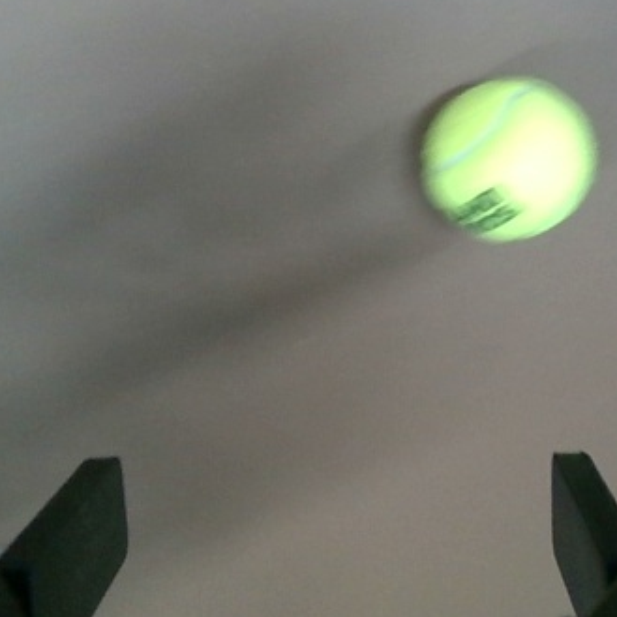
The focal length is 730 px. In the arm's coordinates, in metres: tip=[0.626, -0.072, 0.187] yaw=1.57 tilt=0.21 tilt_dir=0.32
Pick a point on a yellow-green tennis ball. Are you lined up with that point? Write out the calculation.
Yellow-green tennis ball: pixel (509, 158)
Going straight down, the gripper lands at: (332, 207)
Offset right in the picture ≈ 0.069 m
Offset up in the picture ≈ 0.036 m
Picture right, in the arm's axes = (cos(yaw), sin(yaw)) = (cos(1.57), sin(1.57)) = (0.001, 1.000)
Picture up, in the arm's axes = (-sin(yaw), cos(yaw)) = (-1.000, 0.001)
Move = offset right × picture right + offset up × picture up = 0.069 × (0.001, 1.000) + 0.036 × (-1.000, 0.001) = (-0.036, 0.069) m
Target = tip + move = (0.626, -0.072) + (-0.036, 0.069) = (0.590, -0.003) m
Distance to move = √((-0.036)² + 0.069²) = 0.078 m
Lined up (within 0.02 m)? 0.078 ≥ 0.02, so no
